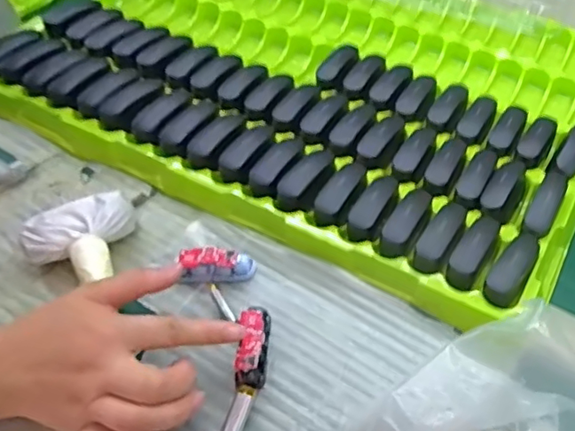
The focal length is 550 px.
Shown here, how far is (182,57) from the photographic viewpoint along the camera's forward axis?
0.587m

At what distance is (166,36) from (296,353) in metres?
0.376

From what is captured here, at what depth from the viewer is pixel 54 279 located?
48.5 centimetres

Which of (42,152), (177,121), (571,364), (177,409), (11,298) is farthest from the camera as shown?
(42,152)

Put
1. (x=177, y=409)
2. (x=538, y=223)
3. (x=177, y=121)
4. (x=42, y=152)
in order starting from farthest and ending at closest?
1. (x=42, y=152)
2. (x=177, y=121)
3. (x=538, y=223)
4. (x=177, y=409)

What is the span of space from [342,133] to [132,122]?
18.0 centimetres

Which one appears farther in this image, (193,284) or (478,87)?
(478,87)

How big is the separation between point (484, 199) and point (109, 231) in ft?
0.969

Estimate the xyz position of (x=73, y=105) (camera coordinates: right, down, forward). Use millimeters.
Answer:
(-180, -99, 553)

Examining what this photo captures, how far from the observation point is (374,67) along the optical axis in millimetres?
558

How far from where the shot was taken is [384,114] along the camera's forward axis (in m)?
0.523

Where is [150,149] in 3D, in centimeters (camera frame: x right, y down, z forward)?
(-11.0, -5.7, 51.8)

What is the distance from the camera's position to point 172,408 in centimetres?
36.4

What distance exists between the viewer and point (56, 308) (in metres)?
0.402

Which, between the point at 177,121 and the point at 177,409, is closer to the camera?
the point at 177,409

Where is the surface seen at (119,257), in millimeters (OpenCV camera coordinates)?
(-124, 33, 482)

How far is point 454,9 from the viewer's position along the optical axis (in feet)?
2.084

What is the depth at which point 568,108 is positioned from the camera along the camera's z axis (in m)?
0.526

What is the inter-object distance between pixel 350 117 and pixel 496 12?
0.785 feet

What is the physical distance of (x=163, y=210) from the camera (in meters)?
0.509

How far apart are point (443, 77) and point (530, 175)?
179 mm

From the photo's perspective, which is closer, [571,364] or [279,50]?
[571,364]

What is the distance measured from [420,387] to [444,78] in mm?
364
